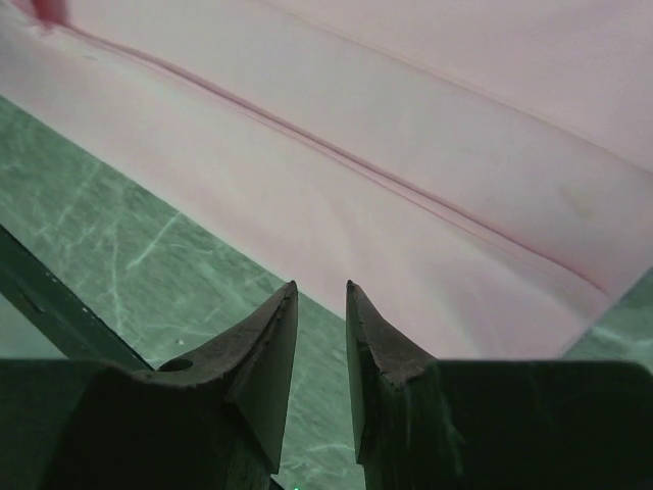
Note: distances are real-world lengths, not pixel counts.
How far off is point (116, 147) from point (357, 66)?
209 millimetres

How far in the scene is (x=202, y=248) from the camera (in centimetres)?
30.2

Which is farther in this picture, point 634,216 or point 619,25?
point 634,216

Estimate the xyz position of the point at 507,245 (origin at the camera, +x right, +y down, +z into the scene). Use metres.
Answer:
(0.083, 0.001, 0.192)

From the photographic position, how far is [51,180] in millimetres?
368

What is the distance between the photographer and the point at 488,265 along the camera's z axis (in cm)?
20.1

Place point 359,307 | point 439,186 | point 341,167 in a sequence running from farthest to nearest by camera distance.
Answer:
point 341,167 > point 439,186 > point 359,307

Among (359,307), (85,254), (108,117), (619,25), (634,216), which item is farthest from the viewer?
(85,254)

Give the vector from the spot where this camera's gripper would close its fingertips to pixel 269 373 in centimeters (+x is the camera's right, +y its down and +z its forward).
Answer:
(-1.0, 1.3, -5.4)

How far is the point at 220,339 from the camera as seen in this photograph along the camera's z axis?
3.68 inches

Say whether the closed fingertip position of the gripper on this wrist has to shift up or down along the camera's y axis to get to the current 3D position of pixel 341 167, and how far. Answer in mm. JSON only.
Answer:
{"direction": "up", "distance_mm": 59}

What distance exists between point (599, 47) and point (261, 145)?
17.0 cm

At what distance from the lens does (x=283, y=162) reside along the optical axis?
236 mm

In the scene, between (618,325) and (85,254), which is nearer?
(618,325)

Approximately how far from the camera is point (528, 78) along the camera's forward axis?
16.3 cm

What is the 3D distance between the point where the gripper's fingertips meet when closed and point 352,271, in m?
0.095

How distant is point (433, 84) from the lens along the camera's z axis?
0.181 meters

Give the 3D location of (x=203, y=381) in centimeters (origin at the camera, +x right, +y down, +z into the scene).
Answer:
(-2.0, 2.1, 6.1)

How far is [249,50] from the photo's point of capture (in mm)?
218

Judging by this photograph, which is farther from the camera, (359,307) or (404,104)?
(404,104)

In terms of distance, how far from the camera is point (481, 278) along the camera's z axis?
8.09 inches

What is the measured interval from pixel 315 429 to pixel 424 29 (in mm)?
289

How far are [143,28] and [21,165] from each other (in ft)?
0.776

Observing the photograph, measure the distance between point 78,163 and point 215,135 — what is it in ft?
0.545

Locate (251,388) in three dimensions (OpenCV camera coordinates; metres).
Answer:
(-0.016, 0.028, 0.077)

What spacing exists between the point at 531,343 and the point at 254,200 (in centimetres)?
18.0

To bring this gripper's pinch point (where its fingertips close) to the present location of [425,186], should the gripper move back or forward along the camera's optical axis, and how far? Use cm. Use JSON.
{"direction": "forward", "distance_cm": 5.2}
